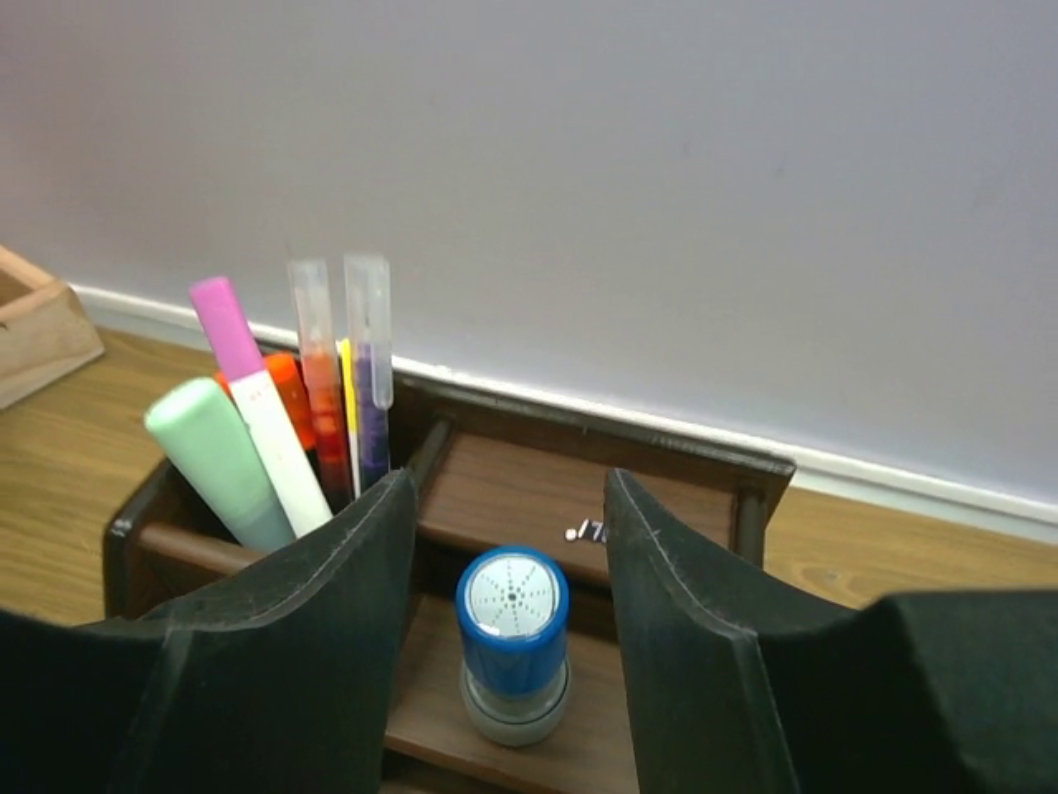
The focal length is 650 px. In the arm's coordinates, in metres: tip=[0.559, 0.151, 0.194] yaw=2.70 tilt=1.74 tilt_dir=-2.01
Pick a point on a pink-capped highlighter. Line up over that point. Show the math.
Pink-capped highlighter: pixel (250, 399)
Where the gripper would land: (505, 551)
Error right in the picture ≈ -0.079 m
Error up in the picture ≈ 0.050 m
Picture right, in the arm's axes = (cos(yaw), sin(yaw)) = (cos(2.70), sin(2.70)) = (-0.904, 0.427)
Picture up, in the arm's axes = (-sin(yaw), cos(yaw)) = (-0.427, -0.904)
Move = error right × picture right + error up × picture up = -0.079 × (-0.904, 0.427) + 0.050 × (-0.427, -0.904) = (0.050, -0.079) m
New position = tip + move = (0.559, 0.151) + (0.050, -0.079) = (0.609, 0.072) m
Distance to move = √(0.050² + (-0.079)²) = 0.093 m
Lined up already (within 0.02 m)? 0.093 ≥ 0.02, so no
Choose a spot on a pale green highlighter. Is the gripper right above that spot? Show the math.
Pale green highlighter: pixel (217, 465)
Where the gripper would land: (505, 551)
Error right in the picture ≈ -0.088 m
Error up in the picture ≈ 0.036 m
Picture right, in the arm's axes = (cos(yaw), sin(yaw)) = (cos(2.70), sin(2.70)) = (-0.904, 0.427)
Picture up, in the arm's axes = (-sin(yaw), cos(yaw)) = (-0.427, -0.904)
Move = error right × picture right + error up × picture up = -0.088 × (-0.904, 0.427) + 0.036 × (-0.427, -0.904) = (0.064, -0.070) m
New position = tip + move = (0.559, 0.151) + (0.064, -0.070) = (0.623, 0.081) m
Distance to move = √(0.064² + (-0.070)²) = 0.095 m
Lined up (within 0.02 m)? 0.095 ≥ 0.02, so no
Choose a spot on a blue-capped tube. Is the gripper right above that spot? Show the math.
Blue-capped tube: pixel (514, 636)
Where the gripper would land: (505, 551)
Error right in the picture ≈ 0.003 m
Error up in the picture ≈ -0.022 m
Picture right, in the arm's axes = (cos(yaw), sin(yaw)) = (cos(2.70), sin(2.70)) = (-0.904, 0.427)
Picture up, in the arm's axes = (-sin(yaw), cos(yaw)) = (-0.427, -0.904)
Move = error right × picture right + error up × picture up = 0.003 × (-0.904, 0.427) + (-0.022) × (-0.427, -0.904) = (0.007, 0.021) m
New position = tip + move = (0.559, 0.151) + (0.007, 0.021) = (0.566, 0.172) m
Distance to move = √(0.007² + 0.021²) = 0.022 m
Lined up (within 0.02 m)? 0.022 ≥ 0.02, so no
